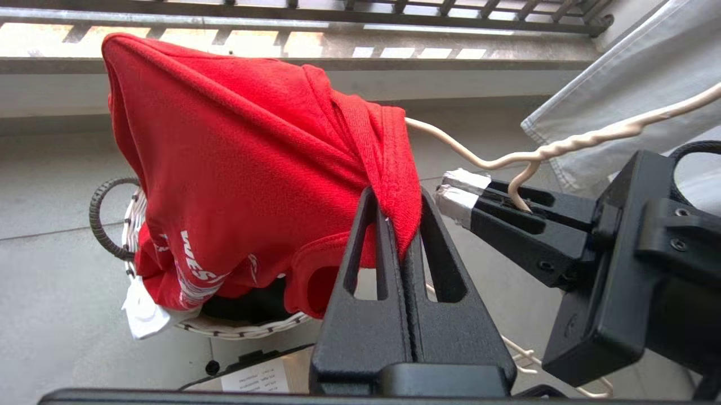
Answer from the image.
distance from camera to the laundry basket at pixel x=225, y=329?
57.0 centimeters
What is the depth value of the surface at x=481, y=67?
103.5 centimeters
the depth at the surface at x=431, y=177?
116.7 centimeters
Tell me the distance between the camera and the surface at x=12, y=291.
76.0 centimeters
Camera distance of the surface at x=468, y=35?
101.9 centimeters
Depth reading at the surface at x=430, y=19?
92.9 centimeters
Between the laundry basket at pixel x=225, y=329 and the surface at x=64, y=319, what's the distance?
46.8 centimeters
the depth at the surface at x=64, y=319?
77.1 centimeters
